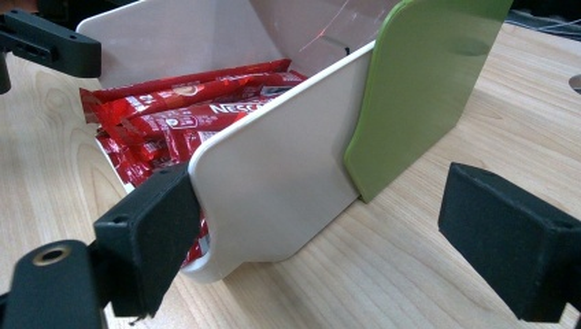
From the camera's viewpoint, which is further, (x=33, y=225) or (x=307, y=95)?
(x=33, y=225)

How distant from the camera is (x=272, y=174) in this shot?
103 mm

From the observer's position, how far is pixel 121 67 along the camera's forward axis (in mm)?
176

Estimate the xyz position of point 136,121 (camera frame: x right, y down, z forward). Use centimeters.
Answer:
(-8.5, -2.4, 16.4)

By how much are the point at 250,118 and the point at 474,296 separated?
0.16 meters

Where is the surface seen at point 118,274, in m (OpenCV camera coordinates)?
(-0.036, 0.024, 0.063)

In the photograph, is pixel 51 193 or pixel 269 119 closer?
pixel 269 119

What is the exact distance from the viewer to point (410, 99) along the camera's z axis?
153 millimetres

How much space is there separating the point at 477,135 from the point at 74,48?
0.28 meters

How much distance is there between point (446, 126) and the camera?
229 mm

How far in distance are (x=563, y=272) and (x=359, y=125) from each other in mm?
83

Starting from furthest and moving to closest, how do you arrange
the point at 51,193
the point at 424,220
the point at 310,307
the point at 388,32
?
the point at 51,193
the point at 424,220
the point at 310,307
the point at 388,32

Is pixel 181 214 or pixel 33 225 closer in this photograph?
pixel 181 214

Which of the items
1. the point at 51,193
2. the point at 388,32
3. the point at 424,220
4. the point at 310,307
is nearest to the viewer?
the point at 388,32

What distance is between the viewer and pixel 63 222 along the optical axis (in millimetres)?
207

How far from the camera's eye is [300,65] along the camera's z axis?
0.23 meters

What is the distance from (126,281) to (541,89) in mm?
356

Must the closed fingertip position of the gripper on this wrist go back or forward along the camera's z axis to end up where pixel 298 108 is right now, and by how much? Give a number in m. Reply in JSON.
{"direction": "back", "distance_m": 0.020}

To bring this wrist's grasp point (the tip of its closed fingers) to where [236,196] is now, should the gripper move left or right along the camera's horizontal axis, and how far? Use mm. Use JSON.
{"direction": "left", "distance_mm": 26}

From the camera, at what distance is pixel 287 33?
0.723ft

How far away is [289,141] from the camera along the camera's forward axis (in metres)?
0.10

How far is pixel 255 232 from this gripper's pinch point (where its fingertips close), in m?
0.04

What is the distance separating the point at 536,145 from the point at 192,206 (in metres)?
0.26

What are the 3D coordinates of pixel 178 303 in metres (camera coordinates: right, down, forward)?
(-0.062, 0.078, 0.166)

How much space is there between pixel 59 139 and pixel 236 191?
26.3 cm

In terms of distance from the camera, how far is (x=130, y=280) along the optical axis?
0.06m

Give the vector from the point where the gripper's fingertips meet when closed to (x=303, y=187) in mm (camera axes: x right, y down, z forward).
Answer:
(-3, 4, 19)
